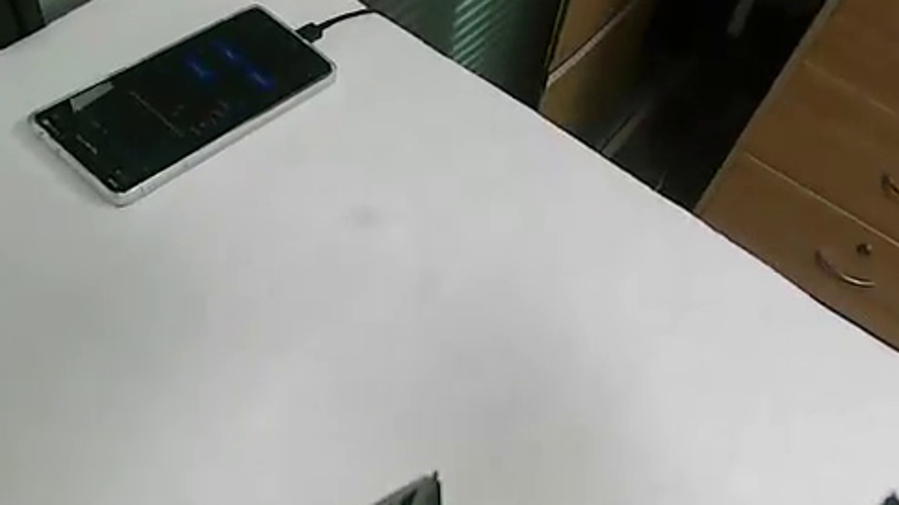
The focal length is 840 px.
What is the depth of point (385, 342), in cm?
40.7
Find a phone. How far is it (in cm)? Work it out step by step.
Pixel: (188, 101)
Edges: (71, 162), (308, 43)
Size in pixels = √((308 − 71)² + (162 − 43)²) = 265 px
True size ≈ 13.8 cm
Depth = focal length × true size ÷ size in pixels = 840 × 13.8 ÷ 265 = 43.7 cm
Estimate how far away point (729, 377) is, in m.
0.442
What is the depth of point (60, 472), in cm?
34.9
